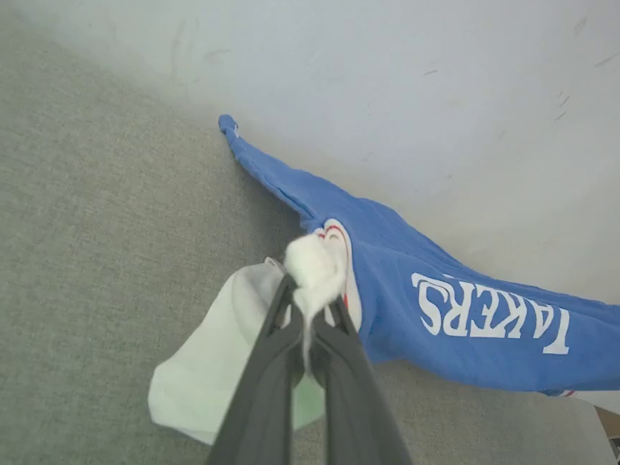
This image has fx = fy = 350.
Please verify whether the lens is less than 8 cm from the surface at (x=83, y=186). (yes/no)
Answer: no
From the camera's viewpoint, is the surface at (x=374, y=179) closer in than the surface at (x=242, y=31)? (yes/no)
Answer: no
Depth of the surface at (x=417, y=48) from the viewer, in centimeters?
Answer: 36.9 cm
